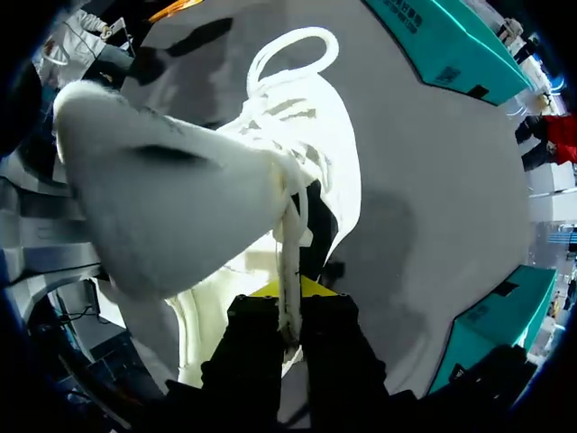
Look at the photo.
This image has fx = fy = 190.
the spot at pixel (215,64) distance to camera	232 mm
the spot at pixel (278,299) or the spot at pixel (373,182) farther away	the spot at pixel (373,182)
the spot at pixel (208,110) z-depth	227 mm
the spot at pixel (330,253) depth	208 mm
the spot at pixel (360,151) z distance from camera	212 mm
